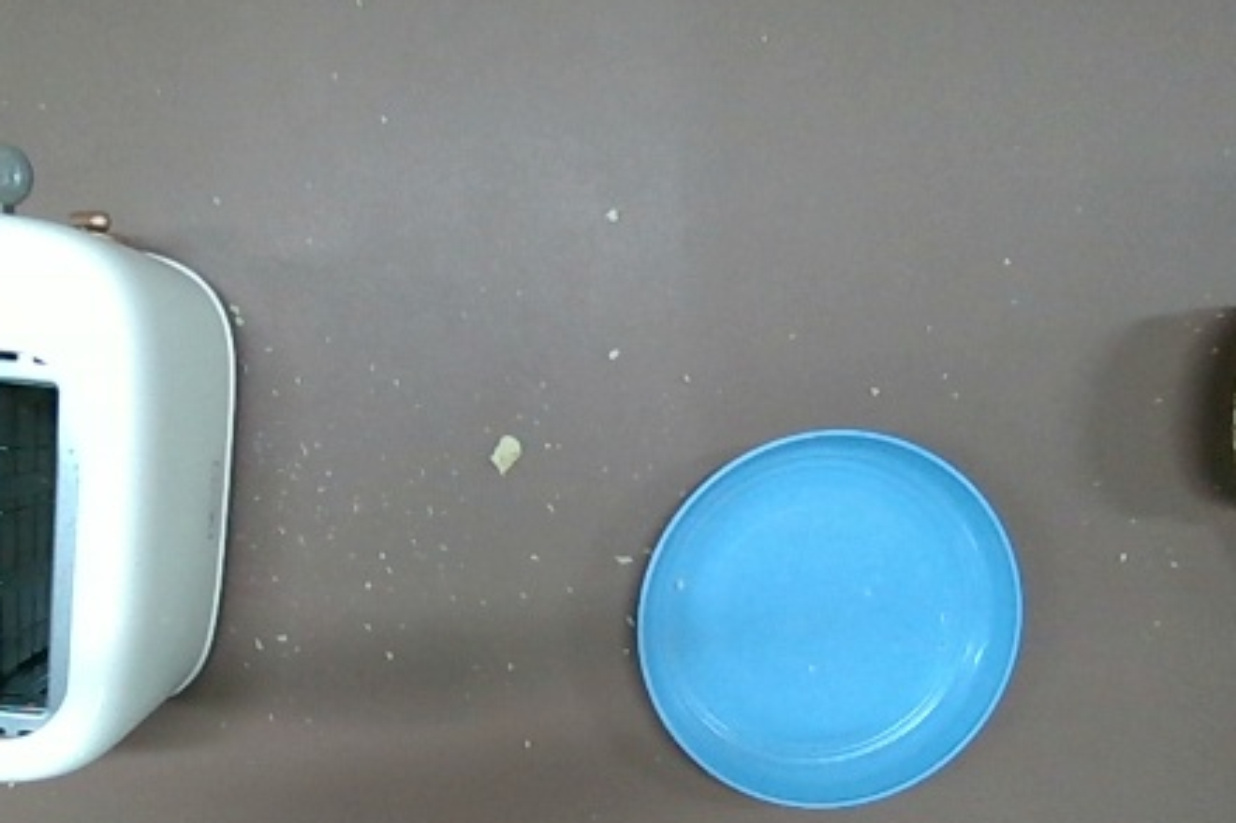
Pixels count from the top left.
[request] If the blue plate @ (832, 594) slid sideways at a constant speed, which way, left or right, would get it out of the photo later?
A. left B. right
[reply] A
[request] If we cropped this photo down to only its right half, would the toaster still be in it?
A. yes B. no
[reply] B
